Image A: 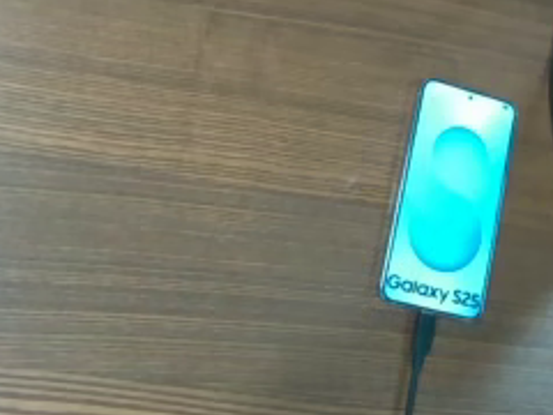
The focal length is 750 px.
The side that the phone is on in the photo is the right.
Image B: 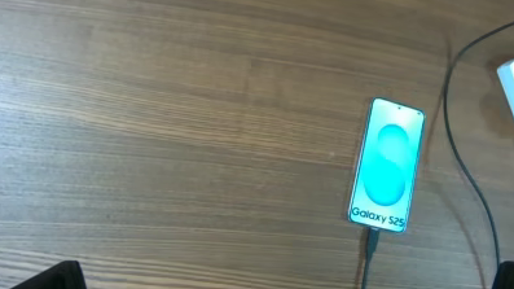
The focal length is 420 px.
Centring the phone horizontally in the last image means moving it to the left.
